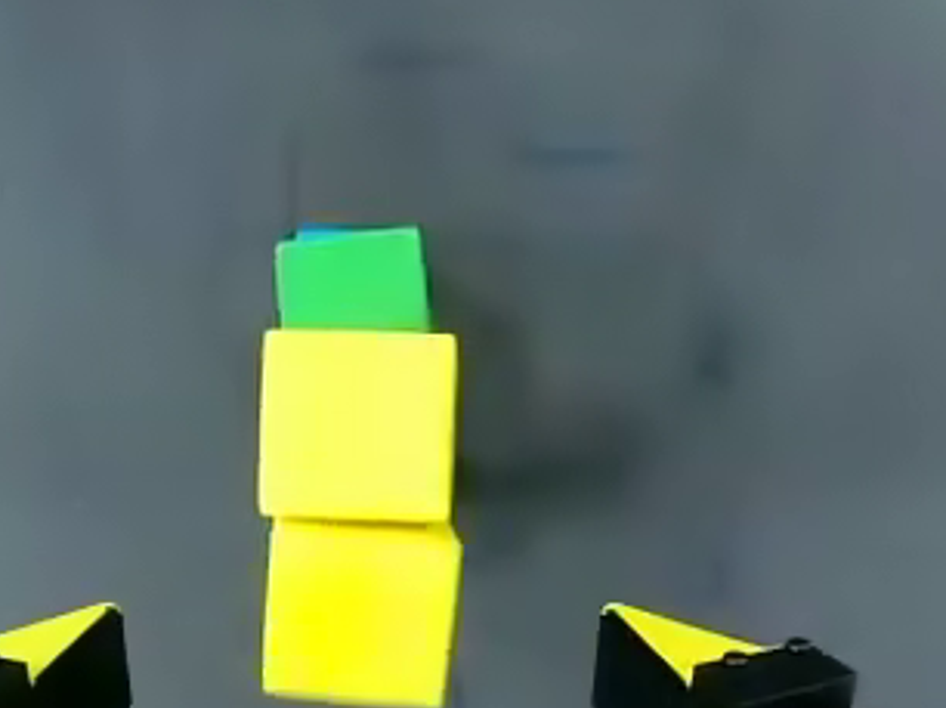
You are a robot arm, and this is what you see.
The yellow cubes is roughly 31 mm across.
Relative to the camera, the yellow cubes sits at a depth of 103 mm.
